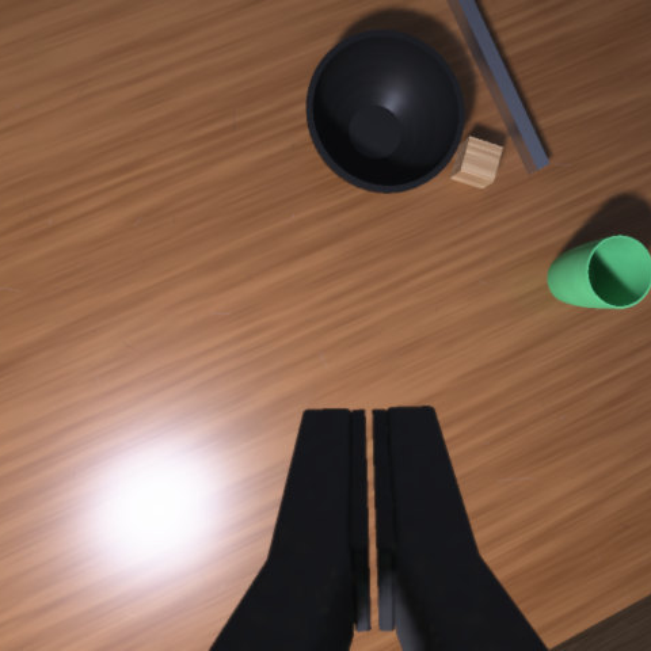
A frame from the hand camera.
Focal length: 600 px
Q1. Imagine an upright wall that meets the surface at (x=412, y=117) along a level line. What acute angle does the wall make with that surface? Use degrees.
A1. 49

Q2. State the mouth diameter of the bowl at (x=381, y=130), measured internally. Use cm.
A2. 9

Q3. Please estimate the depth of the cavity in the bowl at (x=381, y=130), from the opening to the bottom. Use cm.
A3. 4

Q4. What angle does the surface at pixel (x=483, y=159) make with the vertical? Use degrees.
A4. 90

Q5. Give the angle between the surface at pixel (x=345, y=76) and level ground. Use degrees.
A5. 54

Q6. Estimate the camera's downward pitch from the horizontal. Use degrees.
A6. 85

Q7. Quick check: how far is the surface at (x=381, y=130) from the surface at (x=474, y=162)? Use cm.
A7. 7

